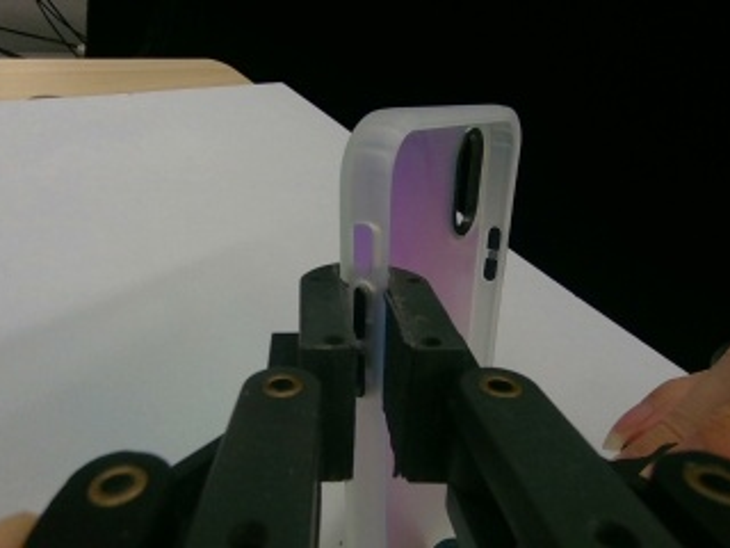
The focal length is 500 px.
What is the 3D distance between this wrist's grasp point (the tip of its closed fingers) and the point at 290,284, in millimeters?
201

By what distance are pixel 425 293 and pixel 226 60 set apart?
1249 mm

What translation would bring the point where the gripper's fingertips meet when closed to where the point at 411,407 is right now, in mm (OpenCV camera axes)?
(9, 14, -33)

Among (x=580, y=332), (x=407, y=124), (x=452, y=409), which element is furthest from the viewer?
(x=580, y=332)

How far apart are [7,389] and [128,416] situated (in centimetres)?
4.8

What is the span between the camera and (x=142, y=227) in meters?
0.284

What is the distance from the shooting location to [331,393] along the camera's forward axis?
8.1 centimetres

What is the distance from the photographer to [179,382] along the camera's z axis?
223 millimetres

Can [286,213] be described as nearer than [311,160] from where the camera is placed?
Yes

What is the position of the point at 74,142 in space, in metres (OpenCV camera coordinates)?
(-0.193, -0.087, 0.310)

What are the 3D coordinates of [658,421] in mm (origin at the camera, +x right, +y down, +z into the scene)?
(68, 34, 121)

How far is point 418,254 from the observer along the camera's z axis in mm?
160

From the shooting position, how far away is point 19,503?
160 millimetres

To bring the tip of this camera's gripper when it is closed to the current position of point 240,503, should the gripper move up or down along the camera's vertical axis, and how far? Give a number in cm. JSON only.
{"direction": "down", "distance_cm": 1.7}

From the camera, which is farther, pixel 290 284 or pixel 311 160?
pixel 311 160

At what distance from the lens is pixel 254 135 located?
429 mm

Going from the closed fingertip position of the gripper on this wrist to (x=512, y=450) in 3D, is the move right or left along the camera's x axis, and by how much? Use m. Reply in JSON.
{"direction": "right", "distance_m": 0.019}

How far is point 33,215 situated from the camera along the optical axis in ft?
0.826

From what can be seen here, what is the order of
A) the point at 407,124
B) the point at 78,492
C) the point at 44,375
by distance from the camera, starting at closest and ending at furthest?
the point at 78,492 → the point at 407,124 → the point at 44,375

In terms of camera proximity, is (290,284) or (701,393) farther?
(290,284)

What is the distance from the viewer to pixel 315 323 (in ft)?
0.285

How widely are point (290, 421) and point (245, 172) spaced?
34.1 cm

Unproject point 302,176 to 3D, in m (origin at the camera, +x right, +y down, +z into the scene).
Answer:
(-0.053, -0.081, 0.412)

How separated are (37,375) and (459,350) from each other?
192mm

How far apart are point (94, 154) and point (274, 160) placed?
0.474 feet

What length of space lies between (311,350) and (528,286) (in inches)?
15.44

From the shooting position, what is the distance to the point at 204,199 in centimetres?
33.1
